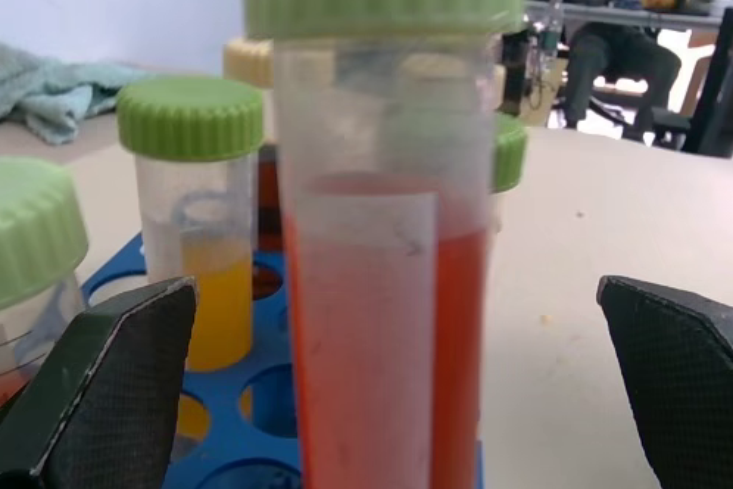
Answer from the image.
If the camera focused exactly on the white label @ (362, 464), would the green cap @ (186, 118) be blurred because it lies in front of the focus or behind the focus? -> behind the focus
If the picture were rotated 90 degrees to the left, would the white label @ (362, 464) sit above or below the green cap @ (186, 118)? -> above
To shrink the gap between the green cap @ (186, 118) and the white label @ (362, 464), which way in the picture should the green cap @ (186, 118) be slid, left or right? -> right
